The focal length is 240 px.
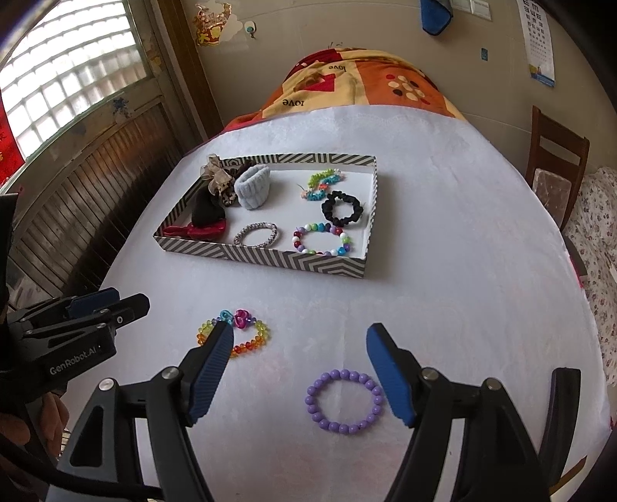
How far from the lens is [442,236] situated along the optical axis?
280mm

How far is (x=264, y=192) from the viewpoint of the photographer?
37.0 centimetres

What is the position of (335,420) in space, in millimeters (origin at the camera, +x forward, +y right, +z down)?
(178, 34, 141)

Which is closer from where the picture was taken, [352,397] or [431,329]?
[352,397]

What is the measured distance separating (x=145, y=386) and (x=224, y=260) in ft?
0.855

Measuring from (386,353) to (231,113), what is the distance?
98.1cm

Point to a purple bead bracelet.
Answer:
[344,402]

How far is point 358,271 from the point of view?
0.833 feet

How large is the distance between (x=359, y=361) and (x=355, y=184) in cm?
28.1

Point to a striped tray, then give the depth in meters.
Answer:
(270, 260), 0.285 meters

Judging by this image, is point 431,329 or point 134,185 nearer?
point 431,329

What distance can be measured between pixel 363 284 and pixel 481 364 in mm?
167

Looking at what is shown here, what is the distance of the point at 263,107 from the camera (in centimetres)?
58.4

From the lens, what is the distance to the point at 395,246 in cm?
28.4

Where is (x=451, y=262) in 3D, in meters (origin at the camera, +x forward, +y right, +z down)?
(0.254, 0.195, -0.003)

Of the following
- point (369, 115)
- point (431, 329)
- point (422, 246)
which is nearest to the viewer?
point (431, 329)

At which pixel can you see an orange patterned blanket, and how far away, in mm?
(366, 85), 479 mm

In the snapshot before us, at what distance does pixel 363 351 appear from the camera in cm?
21.6

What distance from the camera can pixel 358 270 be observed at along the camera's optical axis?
252mm

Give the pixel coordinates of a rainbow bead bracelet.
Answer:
[255, 340]

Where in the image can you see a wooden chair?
(559, 170)

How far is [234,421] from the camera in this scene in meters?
0.191
